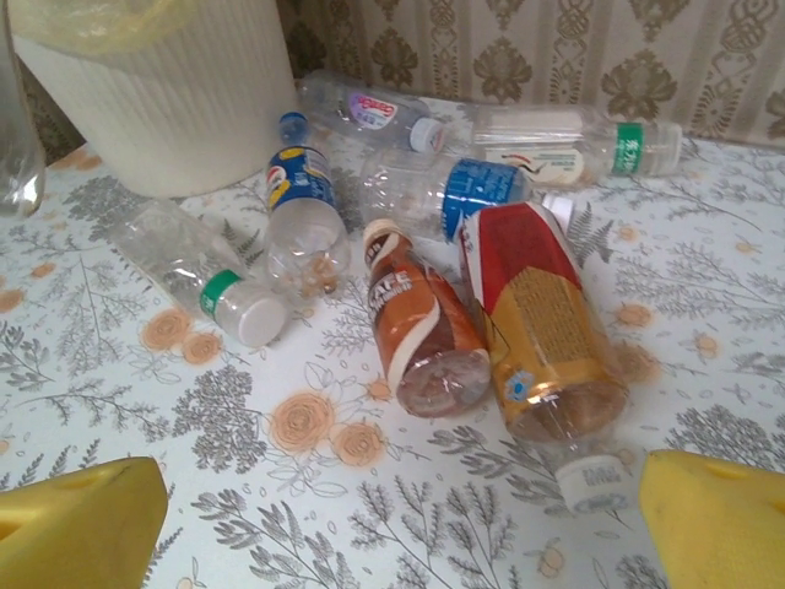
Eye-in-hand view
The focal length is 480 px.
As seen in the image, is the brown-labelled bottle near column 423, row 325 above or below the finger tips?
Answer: The brown-labelled bottle near column 423, row 325 appears above the finger tips in the image.
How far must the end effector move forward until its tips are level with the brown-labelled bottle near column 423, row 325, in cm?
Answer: 15.8 centimetres.
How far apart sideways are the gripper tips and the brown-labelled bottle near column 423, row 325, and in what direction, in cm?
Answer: Approximately 1.5 centimetres right.
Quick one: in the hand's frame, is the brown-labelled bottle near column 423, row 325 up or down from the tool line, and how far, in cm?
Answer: Move the gripper 5.3 centimetres down.
